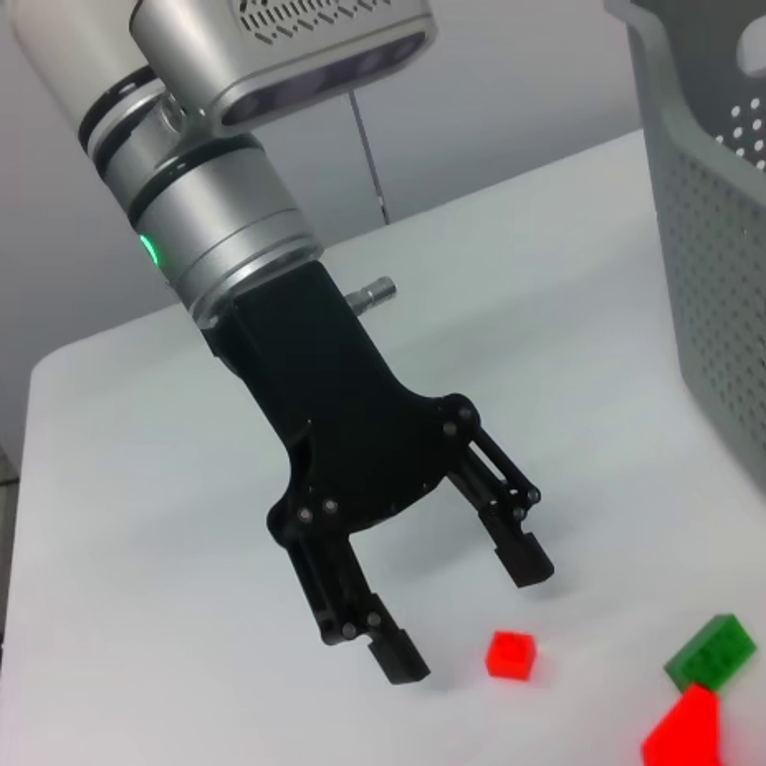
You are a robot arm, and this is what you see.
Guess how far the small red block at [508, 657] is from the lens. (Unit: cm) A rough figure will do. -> It's about 39 cm away.
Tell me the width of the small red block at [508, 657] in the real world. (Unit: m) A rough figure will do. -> Somewhere near 0.02 m.
